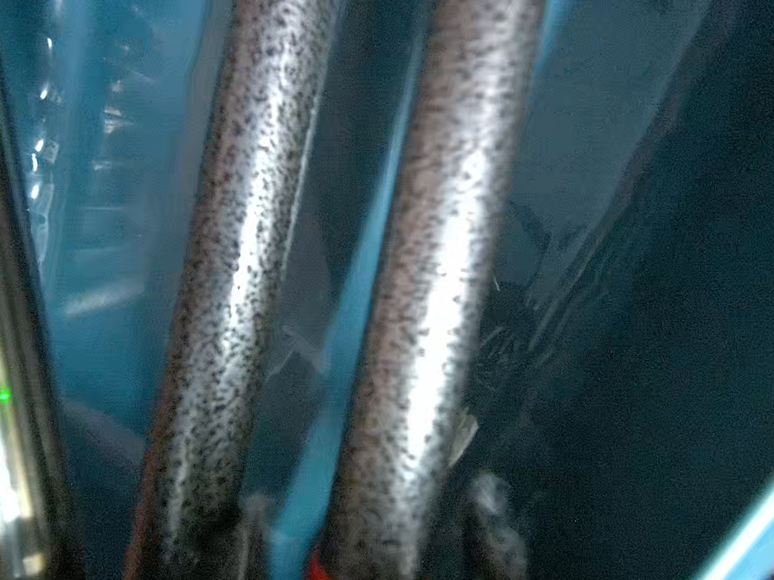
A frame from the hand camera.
1. Left or right of the claw is the small hoe?
A: right
B: left
A
2. How should the TCP move vertically in its camera image, up or down, to point straight at the small hoe?
A: down
B: up
B
